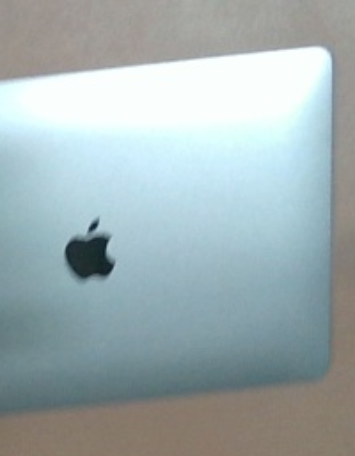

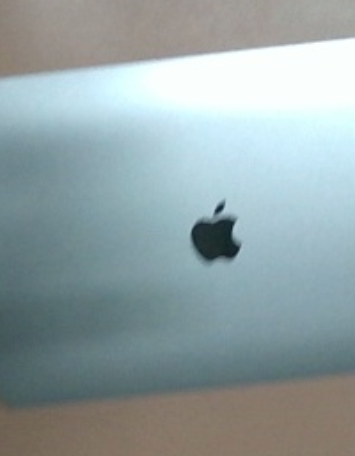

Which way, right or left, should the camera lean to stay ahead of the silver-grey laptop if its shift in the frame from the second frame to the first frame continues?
Left.
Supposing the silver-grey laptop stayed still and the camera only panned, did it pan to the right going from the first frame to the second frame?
No.
